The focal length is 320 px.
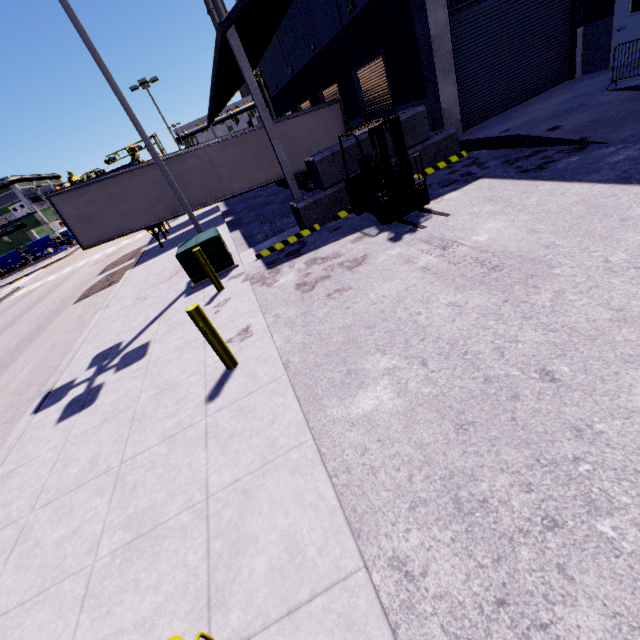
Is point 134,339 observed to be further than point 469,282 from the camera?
Yes

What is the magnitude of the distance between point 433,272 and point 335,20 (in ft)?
50.0

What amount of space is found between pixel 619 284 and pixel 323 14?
17932mm

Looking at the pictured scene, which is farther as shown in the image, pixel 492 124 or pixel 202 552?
pixel 492 124

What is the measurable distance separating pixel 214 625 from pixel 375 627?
1.24 metres

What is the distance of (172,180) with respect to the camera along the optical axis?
9.52m

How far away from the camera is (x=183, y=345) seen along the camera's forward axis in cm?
654

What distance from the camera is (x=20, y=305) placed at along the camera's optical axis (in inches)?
864

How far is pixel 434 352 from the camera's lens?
13.2ft

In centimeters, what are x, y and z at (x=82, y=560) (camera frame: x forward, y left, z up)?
(329, 244, -247)

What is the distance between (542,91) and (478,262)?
11843 mm

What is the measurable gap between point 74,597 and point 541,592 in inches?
155

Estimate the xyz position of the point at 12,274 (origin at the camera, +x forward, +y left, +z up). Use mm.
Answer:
(49531, 47596, 7043)

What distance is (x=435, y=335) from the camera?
425cm

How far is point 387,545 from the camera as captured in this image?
253 centimetres

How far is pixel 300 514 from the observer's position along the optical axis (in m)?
2.84

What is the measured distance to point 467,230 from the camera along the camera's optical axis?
630cm

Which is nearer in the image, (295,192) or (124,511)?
(124,511)

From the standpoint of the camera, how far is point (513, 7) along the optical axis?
10578 mm

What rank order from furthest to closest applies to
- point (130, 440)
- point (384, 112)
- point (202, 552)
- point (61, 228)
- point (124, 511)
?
point (61, 228) → point (384, 112) → point (130, 440) → point (124, 511) → point (202, 552)

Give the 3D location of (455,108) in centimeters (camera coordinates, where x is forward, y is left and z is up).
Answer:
(1098, -465, 725)

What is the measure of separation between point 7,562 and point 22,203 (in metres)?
88.1

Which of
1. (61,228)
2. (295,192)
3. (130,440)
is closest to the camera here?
(130,440)
